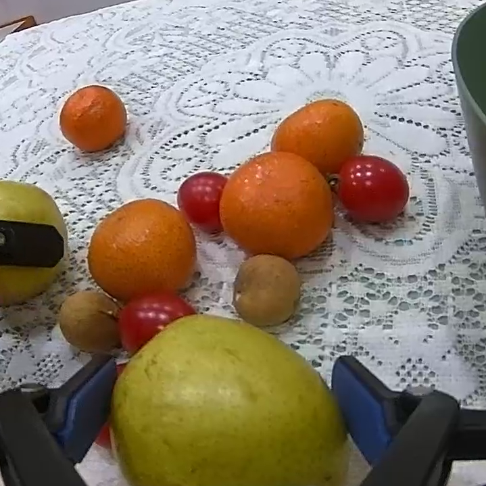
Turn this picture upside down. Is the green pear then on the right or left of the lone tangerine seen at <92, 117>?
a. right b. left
b
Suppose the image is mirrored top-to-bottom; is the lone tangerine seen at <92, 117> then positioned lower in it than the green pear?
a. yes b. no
a
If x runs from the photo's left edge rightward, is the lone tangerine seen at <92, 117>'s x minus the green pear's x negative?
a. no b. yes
b
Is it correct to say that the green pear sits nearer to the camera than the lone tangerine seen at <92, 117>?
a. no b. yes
b
